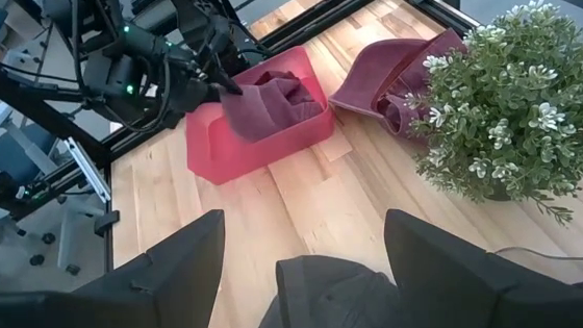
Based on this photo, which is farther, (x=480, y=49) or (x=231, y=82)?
(x=231, y=82)

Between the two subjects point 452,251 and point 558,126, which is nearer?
point 452,251

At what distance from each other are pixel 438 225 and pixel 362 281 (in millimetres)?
121

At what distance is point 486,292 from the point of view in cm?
6.4

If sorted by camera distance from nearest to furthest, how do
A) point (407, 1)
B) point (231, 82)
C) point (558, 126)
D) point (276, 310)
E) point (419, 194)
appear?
point (558, 126)
point (276, 310)
point (419, 194)
point (231, 82)
point (407, 1)

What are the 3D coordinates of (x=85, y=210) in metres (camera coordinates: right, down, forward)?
(-1.240, 0.282, 1.963)

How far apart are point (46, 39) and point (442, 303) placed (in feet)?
19.54

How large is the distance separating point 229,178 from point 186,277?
0.52 metres

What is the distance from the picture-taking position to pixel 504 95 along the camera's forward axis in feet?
0.92

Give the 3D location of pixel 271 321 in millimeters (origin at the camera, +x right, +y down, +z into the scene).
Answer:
(-25, 187, 399)

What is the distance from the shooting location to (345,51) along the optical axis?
2.211 ft

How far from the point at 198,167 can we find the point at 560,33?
0.48 metres

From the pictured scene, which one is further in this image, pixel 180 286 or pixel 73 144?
pixel 73 144

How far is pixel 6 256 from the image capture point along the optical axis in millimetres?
2072

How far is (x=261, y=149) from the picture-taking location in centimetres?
53.1

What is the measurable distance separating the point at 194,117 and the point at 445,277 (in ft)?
2.11

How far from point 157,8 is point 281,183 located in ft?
2.51

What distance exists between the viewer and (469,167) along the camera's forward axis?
300 mm

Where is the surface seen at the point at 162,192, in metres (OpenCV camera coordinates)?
(-0.254, 0.055, 0.651)

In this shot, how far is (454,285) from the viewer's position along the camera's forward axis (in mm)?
73

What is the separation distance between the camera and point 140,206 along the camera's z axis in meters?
0.65

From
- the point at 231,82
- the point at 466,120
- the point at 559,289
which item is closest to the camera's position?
the point at 559,289

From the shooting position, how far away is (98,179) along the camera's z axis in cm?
70.5
